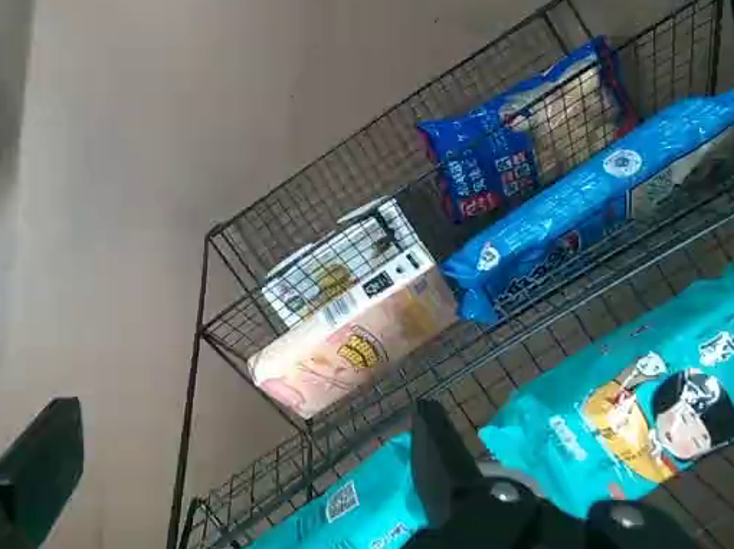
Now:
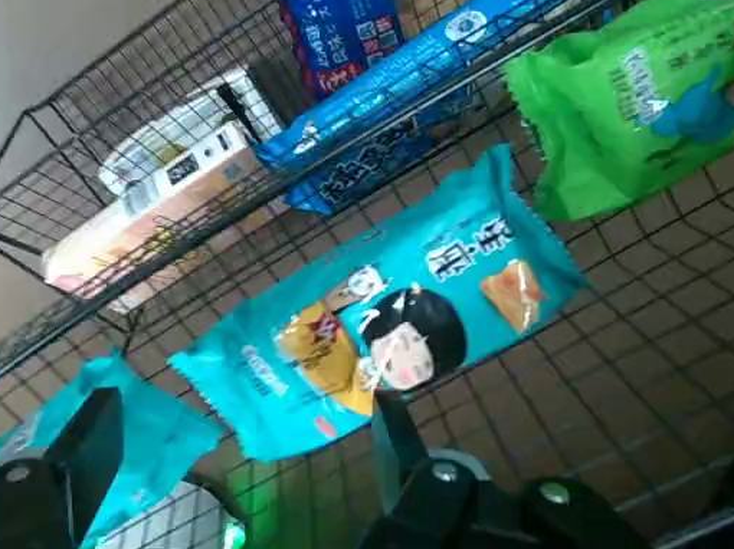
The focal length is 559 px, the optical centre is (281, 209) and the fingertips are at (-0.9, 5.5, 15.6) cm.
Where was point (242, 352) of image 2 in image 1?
[549, 423]
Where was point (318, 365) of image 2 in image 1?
[616, 434]
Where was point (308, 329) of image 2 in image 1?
[609, 403]
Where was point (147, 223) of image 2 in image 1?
[345, 332]
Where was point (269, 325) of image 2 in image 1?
[568, 401]
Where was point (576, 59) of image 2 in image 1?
out of view
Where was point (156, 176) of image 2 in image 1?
[352, 290]
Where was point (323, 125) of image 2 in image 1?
[501, 246]
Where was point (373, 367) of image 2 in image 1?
[657, 438]
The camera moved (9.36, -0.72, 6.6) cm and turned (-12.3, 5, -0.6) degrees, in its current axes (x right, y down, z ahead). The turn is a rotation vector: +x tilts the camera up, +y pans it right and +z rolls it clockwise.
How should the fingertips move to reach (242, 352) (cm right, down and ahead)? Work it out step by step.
Match in image 1: (549, 423)
Lens distortion: small
Without the rotation = (549, 423) rotated by (12.3, -5, 0.6) degrees = (477, 291)
Shift in x = 477 - 242 = 235 px
Pixels from centre = 477 - 281 = 196 px
Depth = (focal length · move right - pixels from centre · move ahead) / shift = (559 · 9.36 - 196 · 6.6) / 235 = (5232.24 - 1293.6) / 235 = 3938.64 / 235 = 16.8 cm
Right of the camera = (x - centre x) · depth / focal length = (242 - 281) · 16.8 / 559 = -1.2 cm
Down from the camera = (y - centre y) · depth / focal length = (352 - 209) · 16.8 / 559 = 4.3 cm
From the fingertips = (right, down, depth) - fingertips = (-1.2, 4.3, 16.8) - (-0.9, 5.5, 15.6) = (-0.3, -1.2, 1.2) cm
Between the fingers? maybe
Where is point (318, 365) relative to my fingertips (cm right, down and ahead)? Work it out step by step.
Match in image 1: (616, 434)
Lens distortion: small
Without the rotation = (616, 434) rotated by (12.3, -5, 0.6) degrees = (534, 300)
Shift in x = 534 - 318 = 216 px
Pixels from centre = 534 - 281 = 253 px
Depth = (focal length · move right - pixels from centre · move ahead) / shift = (559 · 9.36 - 253 · 6.6) / 216 = (5232.24 - 1669.8) / 216 = 3562.44 / 216 = 16.5 cm
Right of the camera = (x - centre x) · depth / focal length = (318 - 281) · 16.5 / 559 = 1.1 cm
Down from the camera = (y - centre y) · depth / focal length = (365 - 209) · 16.5 / 559 = 4.6 cm
From the fingertips = (right, down, depth) - fingertips = (1.1, 4.6, 16.5) - (-0.9, 5.5, 15.6) = (2.0, -0.9, 0.9) cm
Between the fingers? maybe
